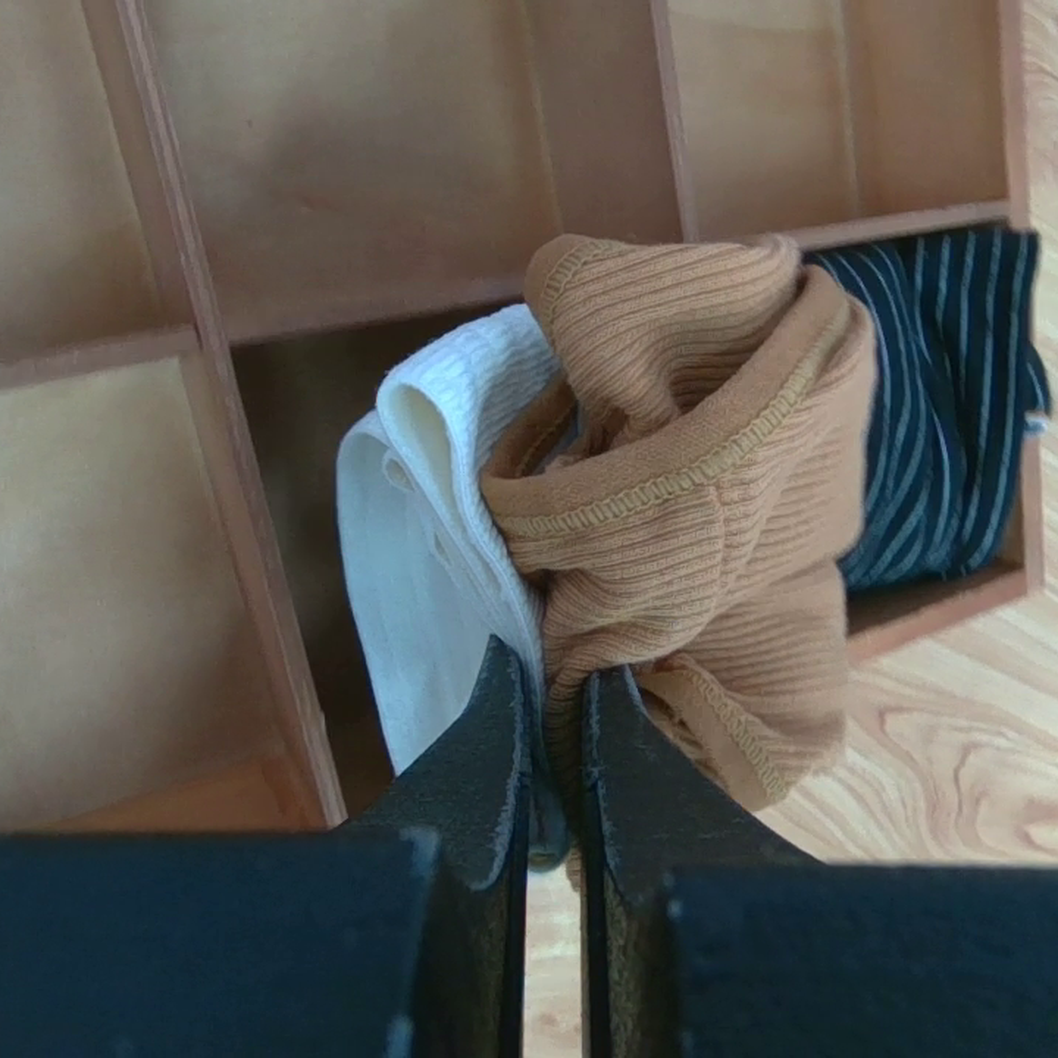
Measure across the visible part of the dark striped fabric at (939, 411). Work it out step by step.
Actual size ≈ 7.5 cm
Edges: (922, 235), (956, 577)
Size in the image = √((956 - 922)² + (577 - 235)²) = 344 px
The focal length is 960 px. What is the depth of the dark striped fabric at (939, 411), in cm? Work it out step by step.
Distance = focal length × actual size / size in the image = 960 × 7.5 / 344 = 20.9 cm
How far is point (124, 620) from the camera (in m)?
0.18
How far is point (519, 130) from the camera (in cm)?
19.9
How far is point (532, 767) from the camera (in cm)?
9.4
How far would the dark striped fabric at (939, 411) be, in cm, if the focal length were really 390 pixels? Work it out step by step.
Distance = focal length × actual size / size in the image = 390 × 7.5 / 344 = 8.5 cm
